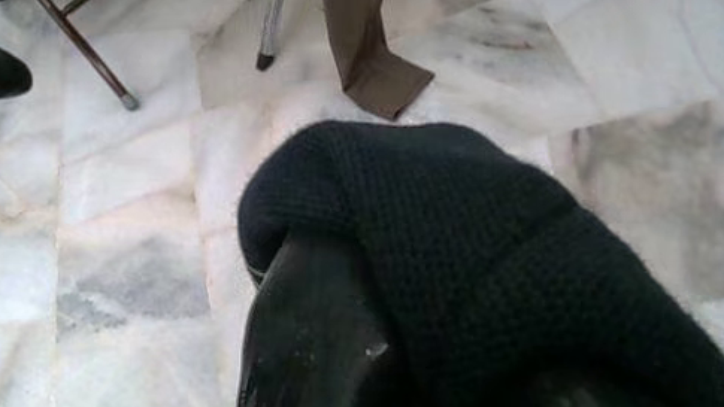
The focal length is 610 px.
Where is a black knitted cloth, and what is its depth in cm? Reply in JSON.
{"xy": [500, 278], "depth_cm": 5.6}
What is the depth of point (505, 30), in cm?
108.8
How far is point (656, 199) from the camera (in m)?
0.86
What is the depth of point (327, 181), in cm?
6.9
